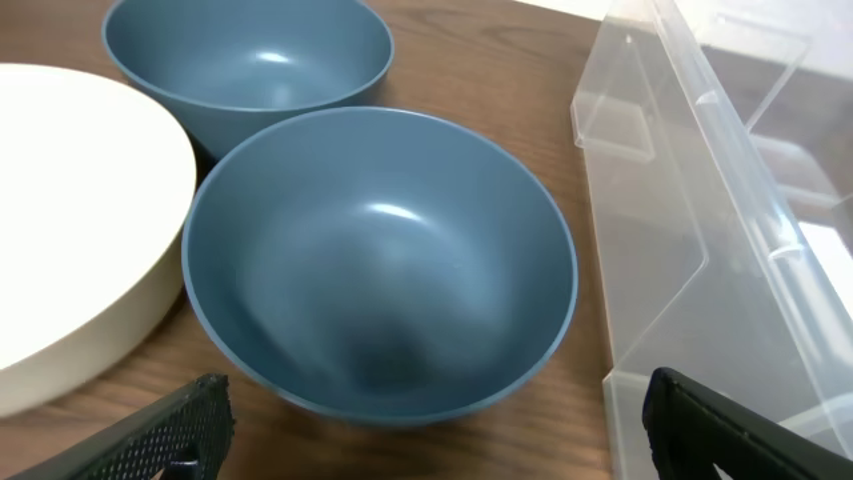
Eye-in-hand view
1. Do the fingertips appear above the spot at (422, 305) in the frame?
No.
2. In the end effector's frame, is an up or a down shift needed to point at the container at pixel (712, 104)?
It's up.
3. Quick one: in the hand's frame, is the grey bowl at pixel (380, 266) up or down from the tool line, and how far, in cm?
Go 5.2 centimetres down.
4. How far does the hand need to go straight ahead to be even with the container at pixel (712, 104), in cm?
10.5 centimetres along the approach axis.
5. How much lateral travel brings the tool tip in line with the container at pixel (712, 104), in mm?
For the container at pixel (712, 104): 112 millimetres right.
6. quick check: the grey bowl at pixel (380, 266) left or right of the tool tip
left
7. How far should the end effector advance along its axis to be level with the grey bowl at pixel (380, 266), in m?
About 0.149 metres along the axis.
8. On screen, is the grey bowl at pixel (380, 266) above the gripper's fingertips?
Yes.
